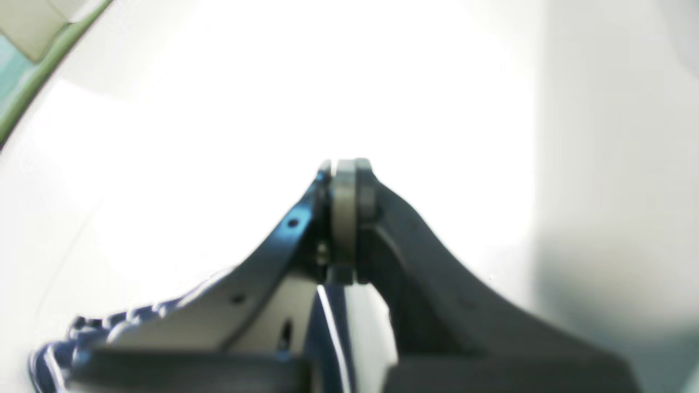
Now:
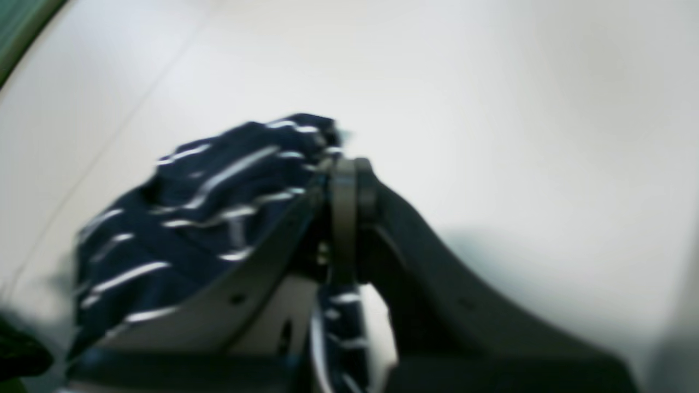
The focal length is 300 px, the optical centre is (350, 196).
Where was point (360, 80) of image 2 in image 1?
[280, 155]
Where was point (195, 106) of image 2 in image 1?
[151, 197]
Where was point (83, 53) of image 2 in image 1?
[49, 169]
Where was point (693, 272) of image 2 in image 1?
[529, 251]
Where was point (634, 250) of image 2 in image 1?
[487, 244]
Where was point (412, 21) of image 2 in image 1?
[312, 105]
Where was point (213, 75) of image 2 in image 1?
[164, 170]
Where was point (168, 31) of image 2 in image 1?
[122, 140]
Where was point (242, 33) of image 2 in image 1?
[184, 132]
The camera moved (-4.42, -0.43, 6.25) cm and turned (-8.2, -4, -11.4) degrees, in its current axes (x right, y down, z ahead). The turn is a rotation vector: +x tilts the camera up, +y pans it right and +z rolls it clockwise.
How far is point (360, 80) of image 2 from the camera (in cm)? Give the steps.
Match in image 1: (280, 155)
Lens distortion: small
Corrected for the turn = (280, 155) rotated by (8.2, 4, 11.4) degrees = (314, 100)
Parallax in x = 314 - 360 = -46 px
Pixels from centre = 314 - 350 = -36 px
Depth = (focal length * move right - pixels from centre * move ahead) / parallax = (300 * (-4.42) - (-36) * 6.25) / (-46) = (-1326 - (-225)) / (-46) = -1101 / (-46) = 23.9 cm
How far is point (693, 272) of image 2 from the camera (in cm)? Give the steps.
Match in image 1: (529, 251)
Lens distortion: too large to triangulate
Depth by eye: about 16.0 cm
